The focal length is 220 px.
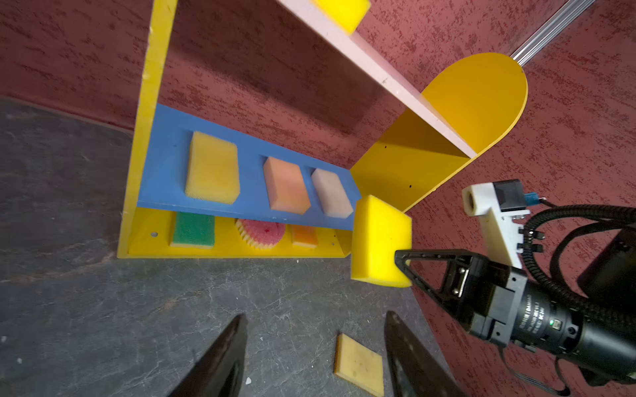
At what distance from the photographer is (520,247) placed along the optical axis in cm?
23.0

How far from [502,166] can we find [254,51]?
2.466 ft

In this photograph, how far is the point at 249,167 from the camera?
427 mm

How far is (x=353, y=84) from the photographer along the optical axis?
1.904 ft

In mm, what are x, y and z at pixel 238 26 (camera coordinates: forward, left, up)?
(420, 144, 300)

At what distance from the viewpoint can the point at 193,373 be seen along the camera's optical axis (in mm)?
65

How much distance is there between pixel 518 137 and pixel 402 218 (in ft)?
2.142

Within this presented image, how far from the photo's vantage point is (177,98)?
1.604 feet

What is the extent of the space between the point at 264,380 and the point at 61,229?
37.7 centimetres

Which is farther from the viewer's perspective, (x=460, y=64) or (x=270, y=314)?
(x=460, y=64)

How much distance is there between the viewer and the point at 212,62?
17.87 inches

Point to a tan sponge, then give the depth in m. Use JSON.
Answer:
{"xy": [359, 364], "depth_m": 0.462}

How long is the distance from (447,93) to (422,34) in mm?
159

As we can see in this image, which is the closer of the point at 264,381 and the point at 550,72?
the point at 264,381

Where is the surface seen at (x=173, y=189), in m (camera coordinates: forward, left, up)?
(0.311, 0.197, 0.011)

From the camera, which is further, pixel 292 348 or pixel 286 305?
pixel 286 305

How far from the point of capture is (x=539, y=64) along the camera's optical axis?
0.645 m

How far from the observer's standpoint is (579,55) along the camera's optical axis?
1.926 feet
